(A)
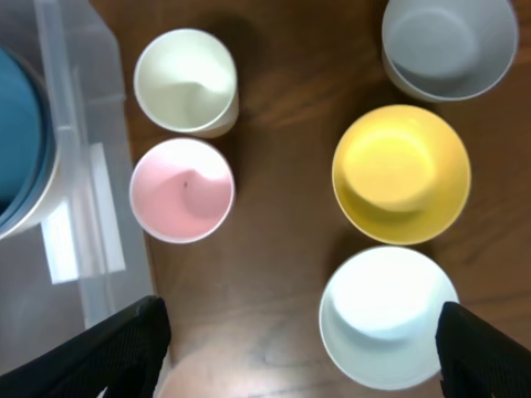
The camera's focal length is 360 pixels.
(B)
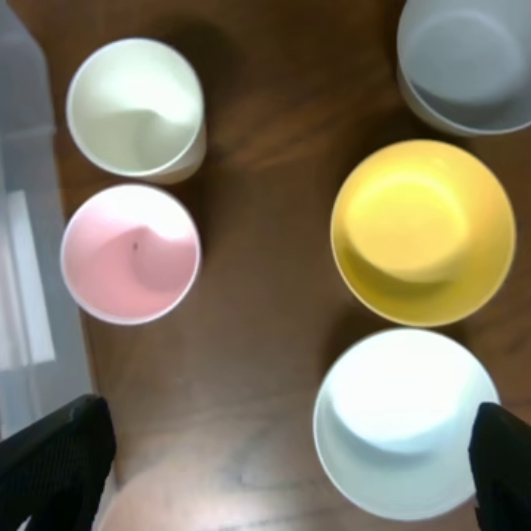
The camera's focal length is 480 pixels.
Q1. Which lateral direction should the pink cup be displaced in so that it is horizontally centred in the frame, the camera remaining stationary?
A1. right

